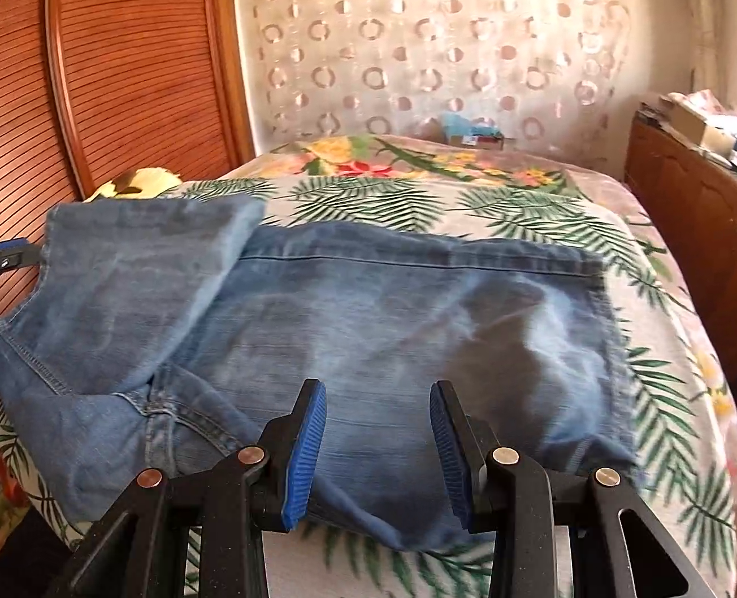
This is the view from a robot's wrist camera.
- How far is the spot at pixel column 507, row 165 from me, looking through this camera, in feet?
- approx. 4.4 ft
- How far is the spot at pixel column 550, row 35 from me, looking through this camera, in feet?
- approx. 4.7 ft
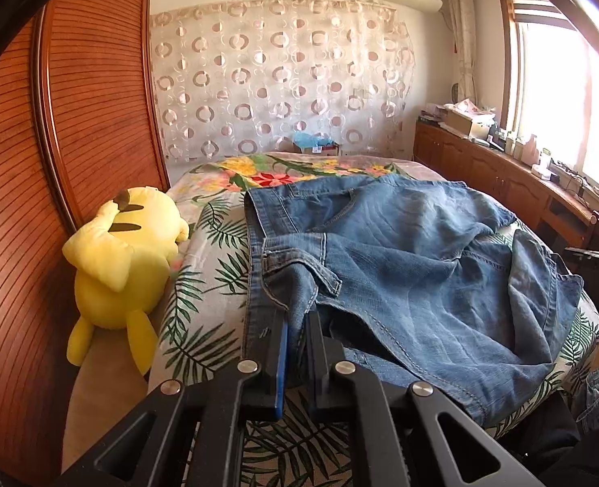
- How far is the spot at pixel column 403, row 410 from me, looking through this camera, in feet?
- approx. 0.2 ft
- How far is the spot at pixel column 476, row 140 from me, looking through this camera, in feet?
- approx. 4.6 ft
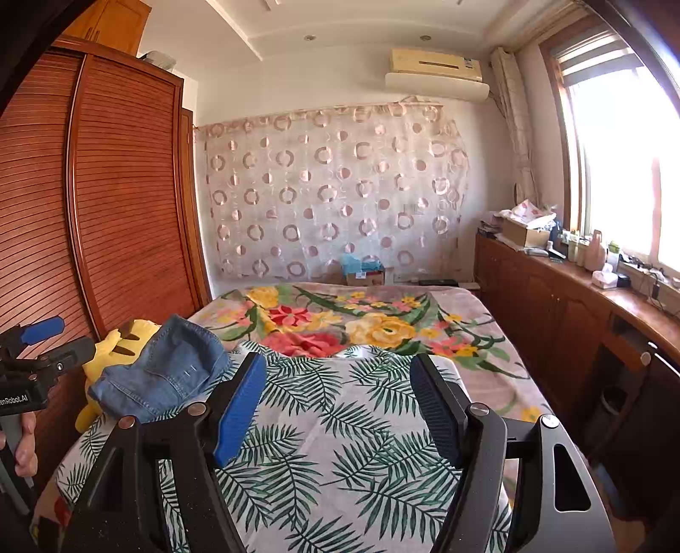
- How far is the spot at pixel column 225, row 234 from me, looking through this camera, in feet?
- approx. 7.3 ft
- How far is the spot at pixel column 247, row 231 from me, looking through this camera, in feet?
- approx. 7.2 ft
